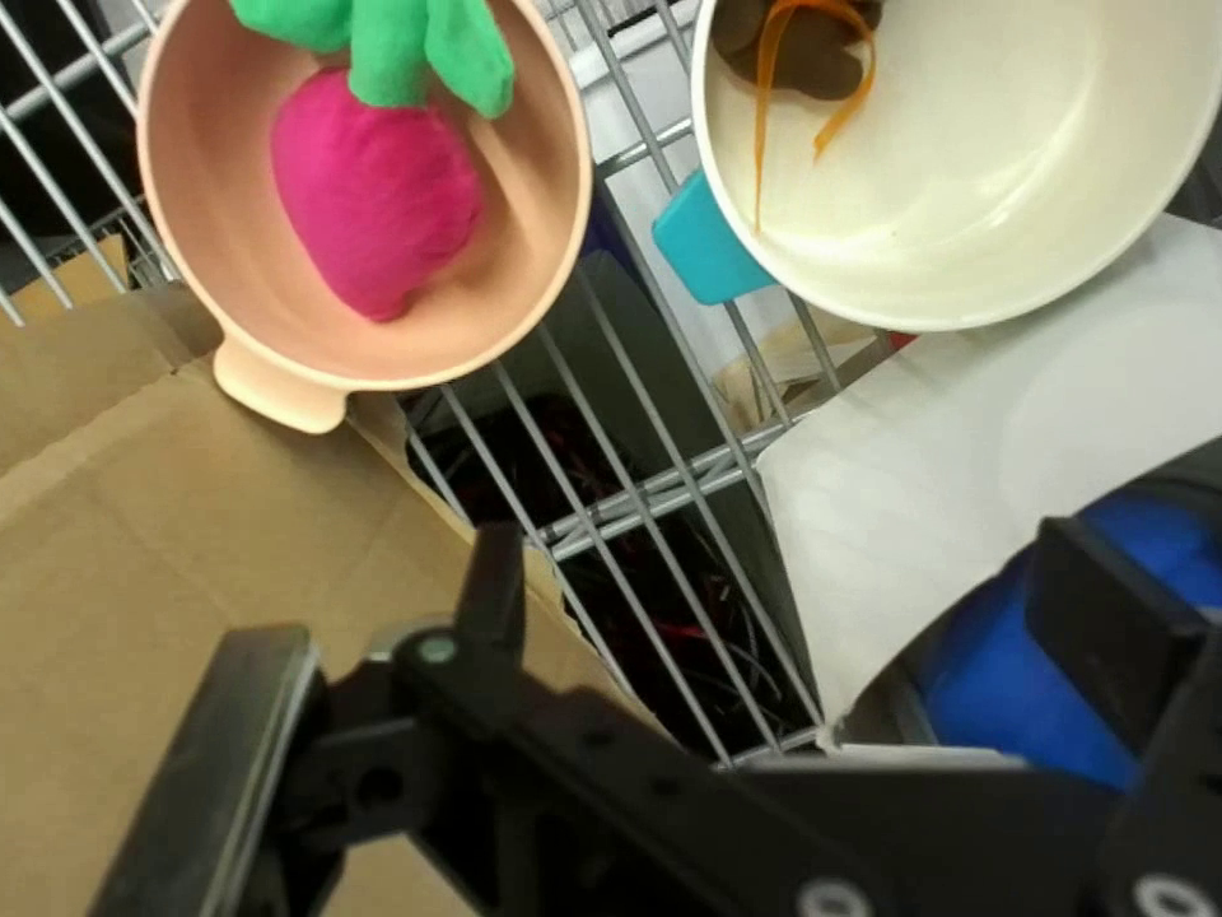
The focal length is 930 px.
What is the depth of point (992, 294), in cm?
26.0
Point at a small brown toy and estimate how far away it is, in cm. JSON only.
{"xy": [816, 68], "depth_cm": 25.3}
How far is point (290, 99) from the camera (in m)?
0.245
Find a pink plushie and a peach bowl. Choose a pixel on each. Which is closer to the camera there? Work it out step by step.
Pink plushie: at (369, 163), depth ≈ 23.6 cm
Peach bowl: at (302, 354), depth ≈ 26.6 cm
Depths: 23.6 < 26.6
Closer to the camera: pink plushie
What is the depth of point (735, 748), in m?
0.367
